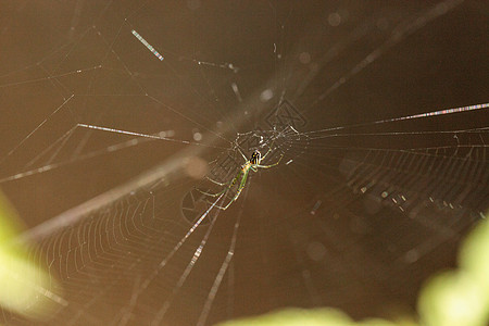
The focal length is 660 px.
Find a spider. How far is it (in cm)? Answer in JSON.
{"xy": [241, 175], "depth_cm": 13.4}
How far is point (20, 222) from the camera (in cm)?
12.6
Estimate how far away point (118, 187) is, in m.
0.128
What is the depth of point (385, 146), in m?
0.134
